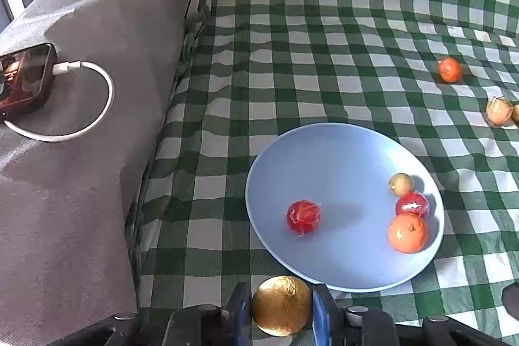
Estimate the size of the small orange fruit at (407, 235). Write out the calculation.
Physical size ≈ 3.6 cm
Edges: (407, 212), (407, 253)
Size in the image = 253 - 212 = 41 px
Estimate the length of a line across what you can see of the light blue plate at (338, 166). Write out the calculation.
Physical size ≈ 19.2 cm
Edges: (247, 176), (442, 238)
Size in the image = sqrt((442 - 247)^2 + (238 - 176)^2) = 205 px
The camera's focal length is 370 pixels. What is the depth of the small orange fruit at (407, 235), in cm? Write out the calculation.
Distance from the camera = focal length * physical size / size in the image = 370 * 3.6 / 41 = 32.5 cm
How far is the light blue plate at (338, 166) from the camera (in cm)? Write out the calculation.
Distance from the camera = focal length * physical size / size in the image = 370 * 19.2 / 205 = 34.7 cm
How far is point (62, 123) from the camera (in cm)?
22.4
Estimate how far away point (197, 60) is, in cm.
48.4
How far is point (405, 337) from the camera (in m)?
0.090
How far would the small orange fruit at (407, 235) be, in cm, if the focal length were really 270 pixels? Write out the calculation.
Distance from the camera = focal length * physical size / size in the image = 270 * 3.6 / 41 = 23.7 cm
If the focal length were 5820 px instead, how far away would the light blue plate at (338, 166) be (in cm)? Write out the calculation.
Distance from the camera = focal length * physical size / size in the image = 5820 * 19.2 / 205 = 545.1 cm
